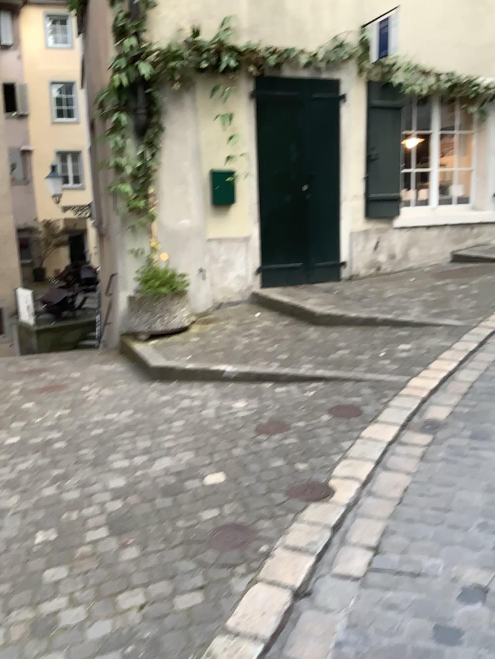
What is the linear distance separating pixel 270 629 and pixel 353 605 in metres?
0.30

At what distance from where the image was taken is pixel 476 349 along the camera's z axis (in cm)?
461

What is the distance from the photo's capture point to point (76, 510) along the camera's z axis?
2822 millimetres

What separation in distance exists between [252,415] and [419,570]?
1735mm

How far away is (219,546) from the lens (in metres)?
2.42

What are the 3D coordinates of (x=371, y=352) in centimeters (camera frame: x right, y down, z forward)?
(92, 17, 477)

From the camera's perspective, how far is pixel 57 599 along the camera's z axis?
7.22 feet

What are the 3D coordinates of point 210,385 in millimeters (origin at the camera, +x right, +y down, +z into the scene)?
(-269, 406, 4650)

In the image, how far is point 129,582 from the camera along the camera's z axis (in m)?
2.26

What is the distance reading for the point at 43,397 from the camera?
483cm

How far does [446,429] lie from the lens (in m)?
3.40

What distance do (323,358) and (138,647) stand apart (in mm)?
3115

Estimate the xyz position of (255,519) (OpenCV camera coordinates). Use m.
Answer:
(0.03, 0.77, 2.59)

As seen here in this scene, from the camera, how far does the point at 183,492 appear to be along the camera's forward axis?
2889 millimetres

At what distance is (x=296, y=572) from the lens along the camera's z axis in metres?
2.24

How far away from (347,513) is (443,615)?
2.26 feet

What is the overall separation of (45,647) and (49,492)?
1130 mm

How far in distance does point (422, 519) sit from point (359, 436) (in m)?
0.83
